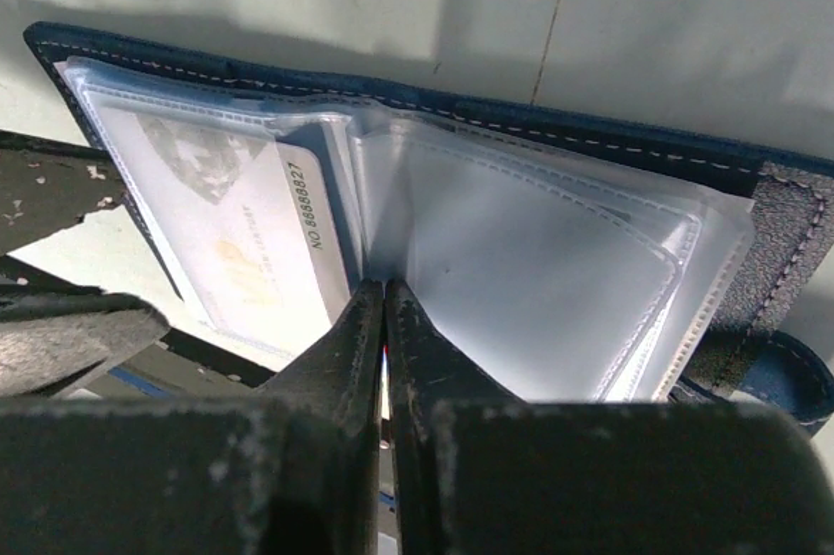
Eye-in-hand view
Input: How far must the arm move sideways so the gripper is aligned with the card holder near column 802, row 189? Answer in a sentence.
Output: Measured left/right from the fingertips, the card holder near column 802, row 189 sits 6.0 centimetres to the right.
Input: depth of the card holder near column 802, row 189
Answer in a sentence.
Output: The card holder near column 802, row 189 is at a depth of 8.6 centimetres.
